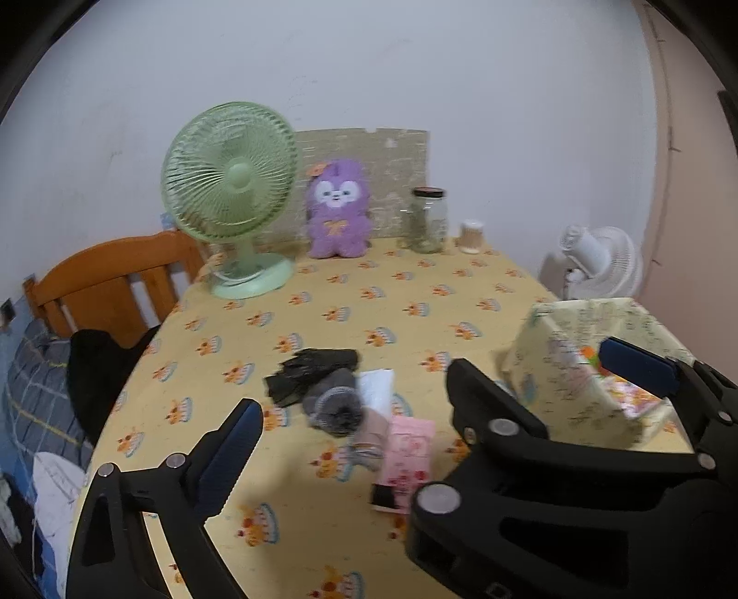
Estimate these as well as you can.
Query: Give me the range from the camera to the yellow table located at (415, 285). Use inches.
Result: 18.9 in.
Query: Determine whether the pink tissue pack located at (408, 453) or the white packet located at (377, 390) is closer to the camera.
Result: The pink tissue pack.
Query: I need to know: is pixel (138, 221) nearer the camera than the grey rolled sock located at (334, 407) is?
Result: Nope.
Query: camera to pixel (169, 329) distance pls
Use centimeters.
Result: 37.9 cm.
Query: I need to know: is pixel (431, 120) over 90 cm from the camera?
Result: Nope.
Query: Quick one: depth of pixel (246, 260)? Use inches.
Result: 19.2 in.
